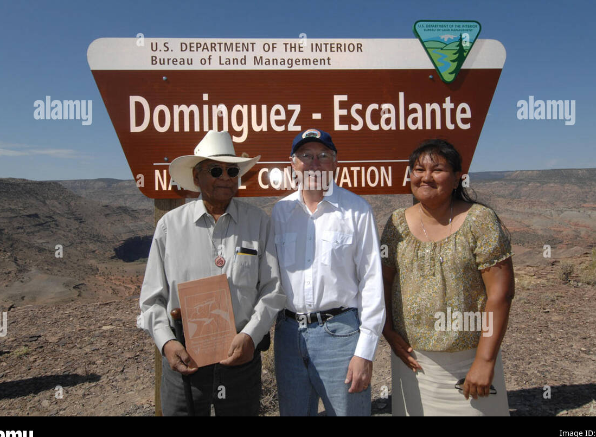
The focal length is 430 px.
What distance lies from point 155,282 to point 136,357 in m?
3.55

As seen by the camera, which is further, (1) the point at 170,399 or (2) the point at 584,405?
(2) the point at 584,405

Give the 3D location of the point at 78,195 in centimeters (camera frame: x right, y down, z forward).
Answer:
(-1585, -164, 3115)

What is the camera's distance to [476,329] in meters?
2.09

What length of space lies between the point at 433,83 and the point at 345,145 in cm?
75

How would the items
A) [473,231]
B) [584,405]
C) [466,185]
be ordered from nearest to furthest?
[473,231] → [466,185] → [584,405]

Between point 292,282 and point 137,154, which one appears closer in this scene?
point 292,282

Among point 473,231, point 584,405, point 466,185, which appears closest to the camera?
point 473,231

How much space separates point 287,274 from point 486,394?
1.13m

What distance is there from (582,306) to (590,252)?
7.20 meters

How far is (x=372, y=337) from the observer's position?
6.87ft

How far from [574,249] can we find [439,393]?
13.4 metres

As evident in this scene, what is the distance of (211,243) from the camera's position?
224 cm

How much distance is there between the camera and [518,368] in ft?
14.7

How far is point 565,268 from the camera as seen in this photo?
8.26 metres

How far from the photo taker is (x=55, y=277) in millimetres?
12808

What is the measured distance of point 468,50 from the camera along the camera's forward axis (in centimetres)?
292

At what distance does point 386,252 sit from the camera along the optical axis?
2.31 meters

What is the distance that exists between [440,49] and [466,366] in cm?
205

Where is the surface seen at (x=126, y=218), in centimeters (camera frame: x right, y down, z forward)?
(-1116, -3, 2812)

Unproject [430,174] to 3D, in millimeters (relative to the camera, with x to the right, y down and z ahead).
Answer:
(683, -228, 2192)

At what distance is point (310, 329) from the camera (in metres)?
2.14
